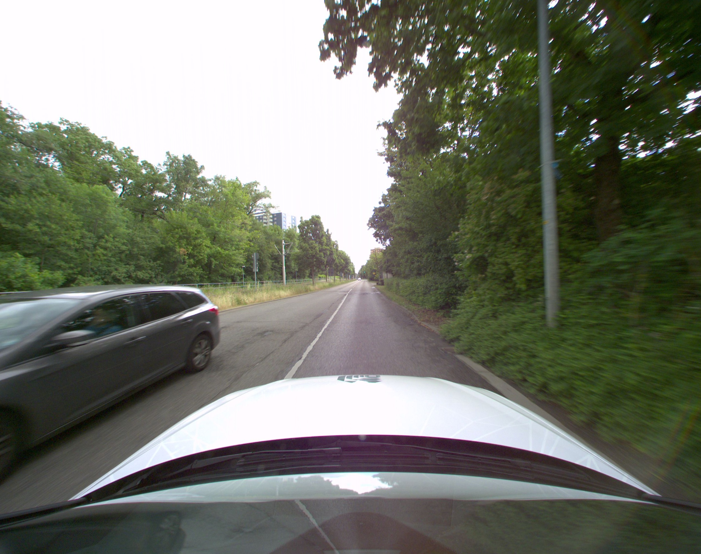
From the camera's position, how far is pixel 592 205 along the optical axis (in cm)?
501

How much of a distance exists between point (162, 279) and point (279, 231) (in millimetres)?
49922

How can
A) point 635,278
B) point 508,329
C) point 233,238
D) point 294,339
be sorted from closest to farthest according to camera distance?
point 635,278
point 508,329
point 294,339
point 233,238

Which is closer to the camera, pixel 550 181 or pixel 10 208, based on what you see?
pixel 550 181

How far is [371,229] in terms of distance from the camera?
30.4m

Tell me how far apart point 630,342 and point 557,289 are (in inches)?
75.9

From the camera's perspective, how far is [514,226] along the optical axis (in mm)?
5487

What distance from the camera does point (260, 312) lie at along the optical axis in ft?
39.7

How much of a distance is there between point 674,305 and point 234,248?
142ft

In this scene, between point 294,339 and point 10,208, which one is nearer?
point 294,339

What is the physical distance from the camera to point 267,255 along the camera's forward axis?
54.0m

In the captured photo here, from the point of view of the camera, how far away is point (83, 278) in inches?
927

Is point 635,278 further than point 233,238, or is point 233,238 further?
point 233,238

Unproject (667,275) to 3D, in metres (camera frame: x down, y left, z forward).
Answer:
(0.00, -3.35, 2.82)

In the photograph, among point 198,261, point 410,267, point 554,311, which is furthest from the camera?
point 198,261

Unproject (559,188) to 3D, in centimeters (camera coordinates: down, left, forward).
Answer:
(-167, -398, 511)

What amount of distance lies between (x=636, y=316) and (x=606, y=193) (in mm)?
2975

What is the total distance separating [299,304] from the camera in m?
15.7

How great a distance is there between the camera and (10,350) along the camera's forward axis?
7.18 ft

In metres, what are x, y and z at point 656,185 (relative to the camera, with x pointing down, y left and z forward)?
(-1.72, -5.84, 5.08)

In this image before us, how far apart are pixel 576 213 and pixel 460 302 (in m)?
2.84

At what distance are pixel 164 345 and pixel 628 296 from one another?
590 centimetres

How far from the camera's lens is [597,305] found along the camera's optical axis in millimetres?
3381
